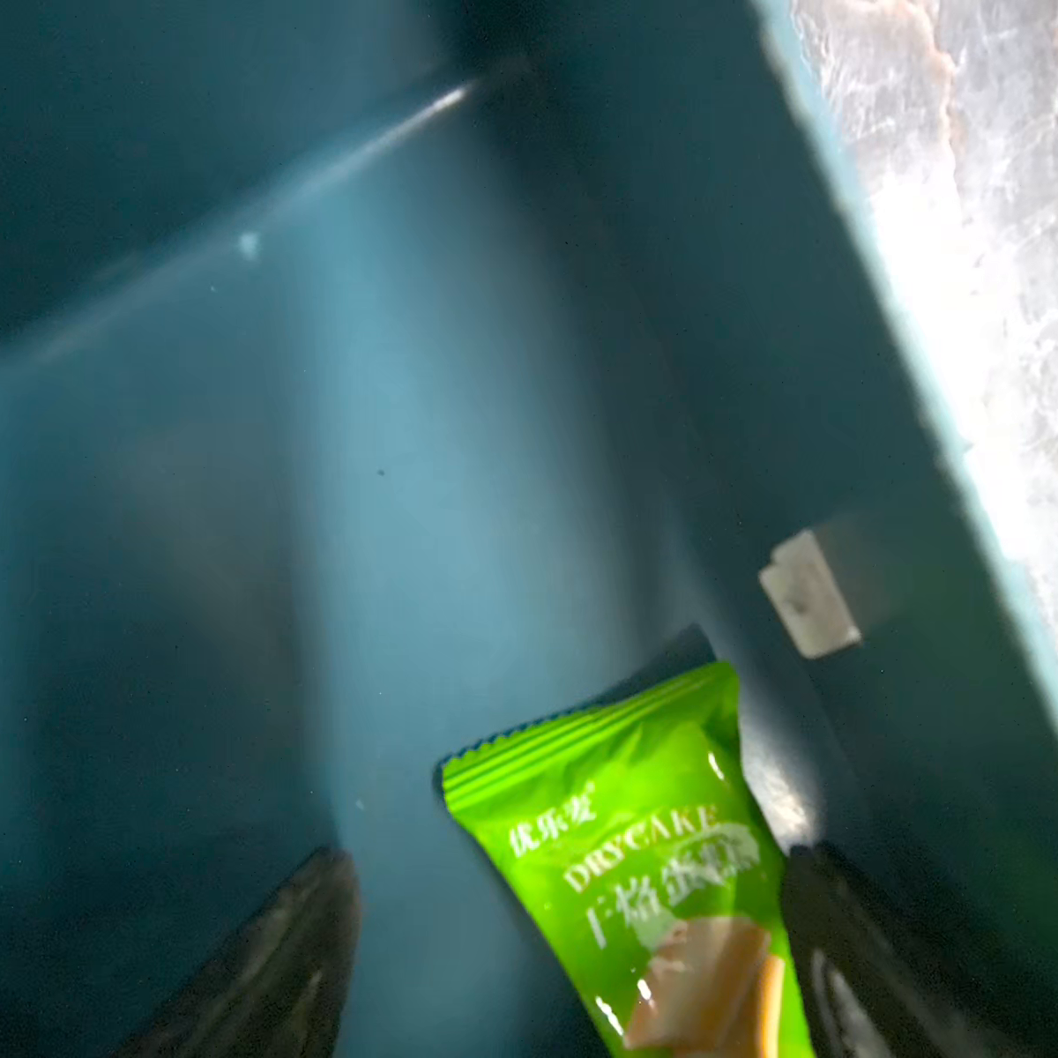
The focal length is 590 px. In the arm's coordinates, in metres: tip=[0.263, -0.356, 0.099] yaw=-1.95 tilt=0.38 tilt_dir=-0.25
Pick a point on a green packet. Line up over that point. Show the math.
Green packet: at (644, 852)
Spot straight below the gripper: (572, 828)
Error right in the picture ≈ 0.012 m
Error up in the picture ≈ -0.004 m
Picture right, in the arm's axes = (cos(yaw), sin(yaw)) = (cos(-1.95), sin(-1.95)) = (-0.370, -0.929)
Picture up, in the arm's axes = (-sin(yaw), cos(yaw)) = (0.929, -0.370)
Move = error right · picture right + error up · picture up = 0.012 · (-0.370, -0.929) + (-0.004) · (0.929, -0.370) = (-0.008, -0.010) m
Target = tip + move = (0.263, -0.356) + (-0.008, -0.010) = (0.255, -0.366) m
Distance to move = √((-0.008)² + (-0.010)²) = 0.013 m
Lined up to begin with (within 0.02 m)? 0.013 < 0.02, so yes
